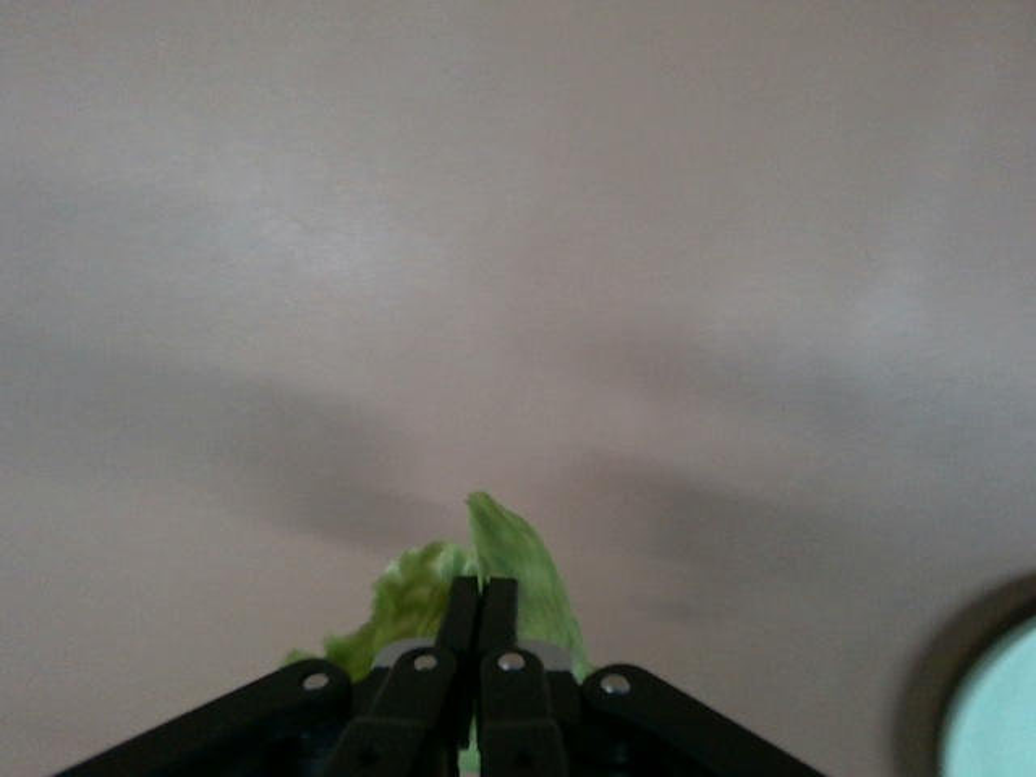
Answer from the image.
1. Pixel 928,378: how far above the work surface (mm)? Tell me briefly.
Its height is 0 millimetres.
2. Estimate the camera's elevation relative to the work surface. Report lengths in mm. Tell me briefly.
It's 328 millimetres up.
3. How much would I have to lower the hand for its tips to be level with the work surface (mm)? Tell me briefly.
The drop is 176 millimetres.
